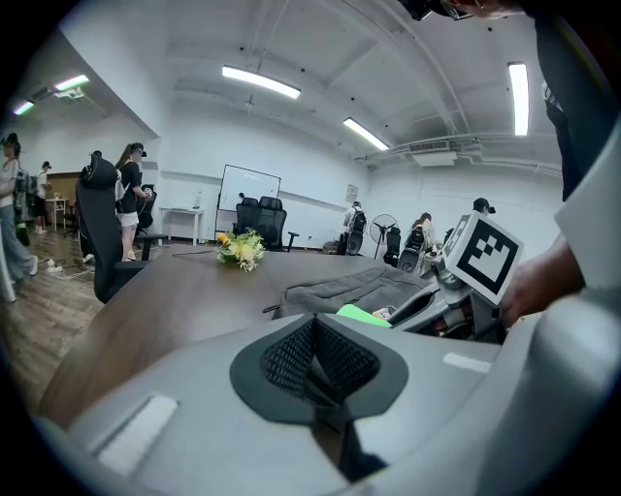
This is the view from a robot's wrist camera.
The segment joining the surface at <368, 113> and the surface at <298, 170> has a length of 201 centimetres.
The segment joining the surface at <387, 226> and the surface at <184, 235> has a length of 471 centimetres.
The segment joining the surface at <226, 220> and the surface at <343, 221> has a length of 321 centimetres.
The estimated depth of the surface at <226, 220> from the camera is 277 centimetres.
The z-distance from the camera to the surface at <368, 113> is 230 centimetres.
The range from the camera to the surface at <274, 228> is 199 centimetres.
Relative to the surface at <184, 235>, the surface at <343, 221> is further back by 190 centimetres.
